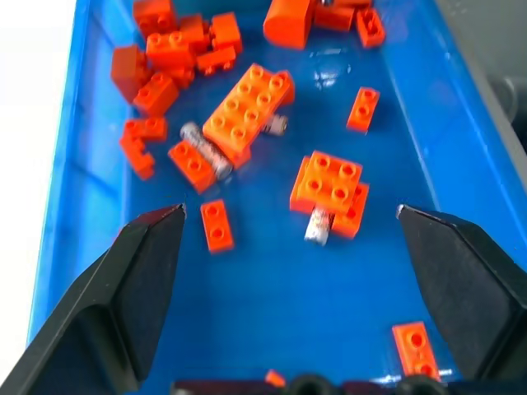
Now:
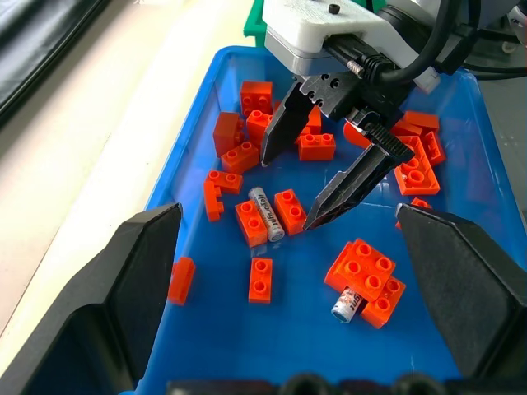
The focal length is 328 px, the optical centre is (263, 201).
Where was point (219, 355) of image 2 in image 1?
[194, 316]
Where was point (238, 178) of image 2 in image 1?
[160, 121]
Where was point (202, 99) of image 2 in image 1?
[80, 36]
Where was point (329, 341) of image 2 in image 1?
[305, 267]
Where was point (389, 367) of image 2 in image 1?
[370, 273]
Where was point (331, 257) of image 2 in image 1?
[286, 178]
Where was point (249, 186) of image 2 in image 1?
[177, 125]
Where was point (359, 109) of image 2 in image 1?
moved
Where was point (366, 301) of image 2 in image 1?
[333, 214]
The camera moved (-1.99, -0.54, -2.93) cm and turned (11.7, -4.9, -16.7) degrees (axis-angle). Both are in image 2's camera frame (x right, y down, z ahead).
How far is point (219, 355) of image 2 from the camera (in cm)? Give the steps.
Same point in image 1: (194, 316)
Lens distortion: small
Corrected for the turn = (194, 316) rotated by (-11.7, 4.9, 16.7) degrees = (175, 370)
Parallax in x = 175 - 219 = -44 px
Pixels from centre = 175 - 263 = -88 px
Depth = (focal length * move right - pixels from centre * move ahead) / parallax = (328 * (-1.99) - (-88) * (-2.93)) / (-44) = (-652.72 - 257.84) / (-44) = -910.56 / (-44) = 20.7 cm
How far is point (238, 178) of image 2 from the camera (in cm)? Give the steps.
Same point in image 1: (160, 121)
Lens distortion: small
Corrected for the turn = (160, 121) rotated by (-11.7, 4.9, 16.7) degrees = (209, 169)
Parallax in x = 209 - 238 = -29 px
Pixels from centre = 209 - 263 = -54 px
Depth = (focal length * move right - pixels from centre * move ahead) / parallax = (328 * (-1.99) - (-54) * (-2.93)) / (-29) = (-652.72 - 158.22) / (-29) = -810.94 / (-29) = 28.0 cm
